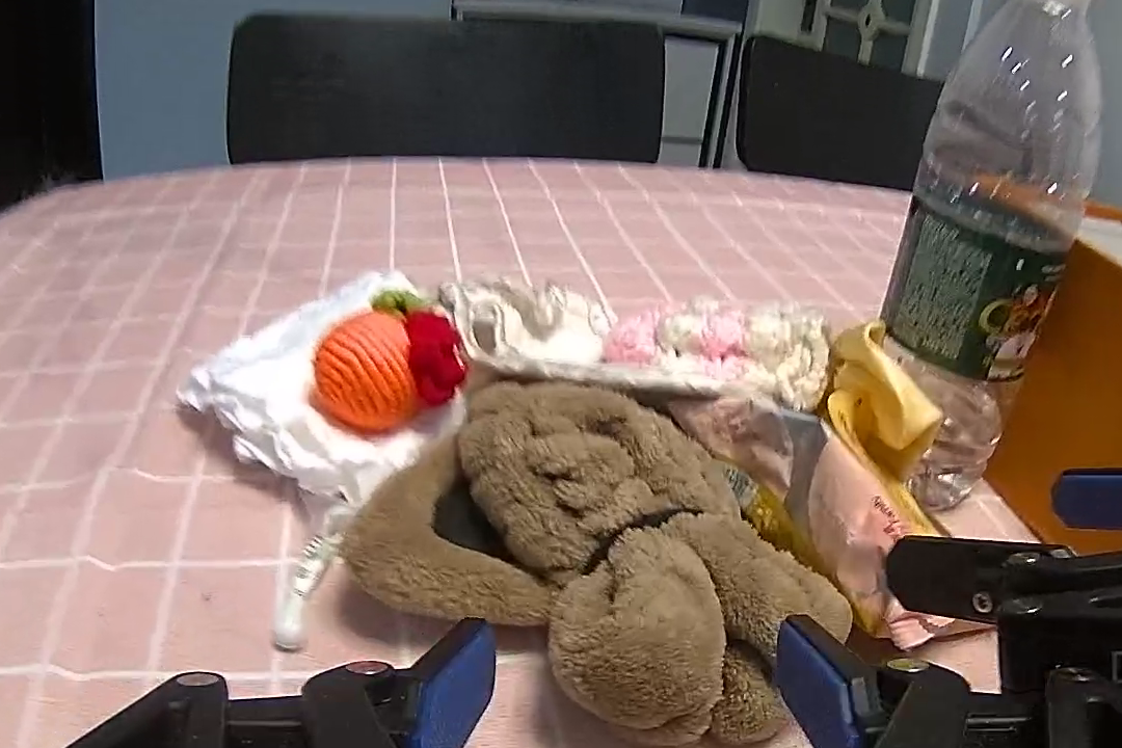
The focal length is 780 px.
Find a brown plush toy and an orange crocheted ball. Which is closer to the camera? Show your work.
Brown plush toy: pixel (569, 511), depth ≈ 21.4 cm
Orange crocheted ball: pixel (362, 376), depth ≈ 25.3 cm
Comparison: 21.4 < 25.3
Closer: brown plush toy
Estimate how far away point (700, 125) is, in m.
2.079
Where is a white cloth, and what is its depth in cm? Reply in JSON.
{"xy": [258, 380], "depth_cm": 25.8}
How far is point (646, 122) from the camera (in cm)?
70.3
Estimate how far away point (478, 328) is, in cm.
30.2
